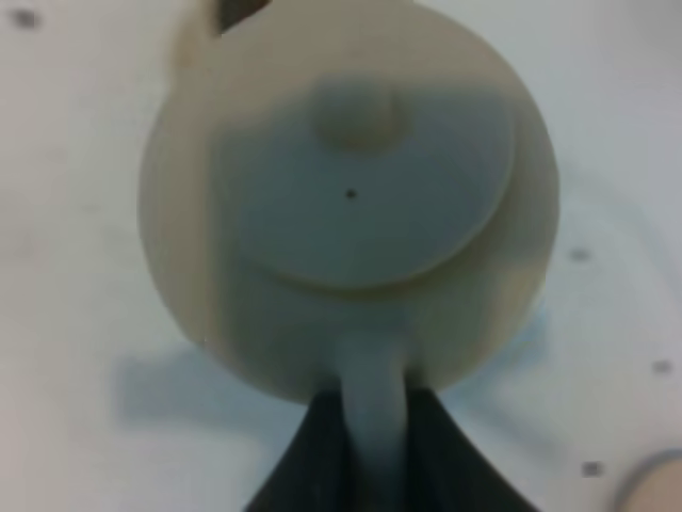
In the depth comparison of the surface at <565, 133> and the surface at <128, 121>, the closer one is the surface at <128, 121>.
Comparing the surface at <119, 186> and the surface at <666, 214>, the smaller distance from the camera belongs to the surface at <119, 186>.
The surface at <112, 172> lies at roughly 10.6 in from the camera.
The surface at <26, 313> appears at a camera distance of 9.7 in.
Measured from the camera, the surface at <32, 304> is 9.7 in away.
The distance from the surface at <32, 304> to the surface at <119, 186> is 2.3 in.
